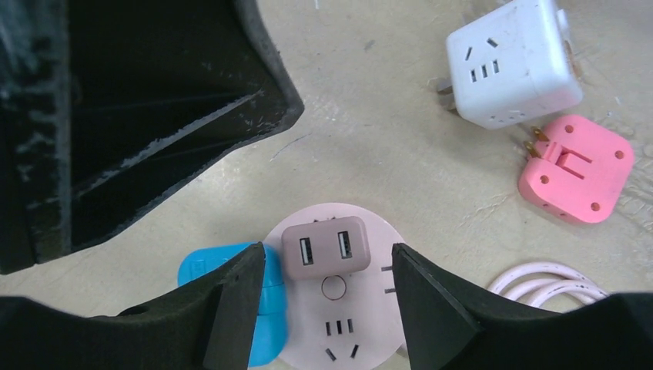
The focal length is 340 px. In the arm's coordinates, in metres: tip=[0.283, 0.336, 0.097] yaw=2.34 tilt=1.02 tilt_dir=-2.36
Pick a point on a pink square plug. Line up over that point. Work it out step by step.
Pink square plug: at (579, 166)
Spot straight below the gripper: (328, 249)
Error right in the picture ≈ 0.162 m
Error up in the picture ≈ 0.054 m
Picture right, in the arm's axes = (cos(yaw), sin(yaw)) = (cos(2.34), sin(2.34)) = (-0.696, 0.718)
Picture up, in the arm's axes = (-sin(yaw), cos(yaw)) = (-0.718, -0.696)
Move = error right · picture right + error up · picture up = 0.162 · (-0.696, 0.718) + 0.054 · (-0.718, -0.696) = (-0.152, 0.079) m
New position = tip + move = (0.283, 0.336) + (-0.152, 0.079) = (0.131, 0.415) m
Distance to move = √((-0.152)² + 0.079²) = 0.171 m
Lined up to begin with (within 0.02 m)? 0.171 ≥ 0.02, so no
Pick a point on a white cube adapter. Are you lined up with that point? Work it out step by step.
White cube adapter: at (515, 84)
Spot straight below the gripper: (328, 249)
Error right in the picture ≈ 0.100 m
Error up in the picture ≈ 0.086 m
Picture right, in the arm's axes = (cos(yaw), sin(yaw)) = (cos(2.34), sin(2.34)) = (-0.696, 0.718)
Picture up, in the arm's axes = (-sin(yaw), cos(yaw)) = (-0.718, -0.696)
Move = error right · picture right + error up · picture up = 0.100 · (-0.696, 0.718) + 0.086 · (-0.718, -0.696) = (-0.131, 0.012) m
New position = tip + move = (0.283, 0.336) + (-0.131, 0.012) = (0.152, 0.348) m
Distance to move = √((-0.131)² + 0.012²) = 0.132 m
Lined up (within 0.02 m)? 0.132 ≥ 0.02, so no
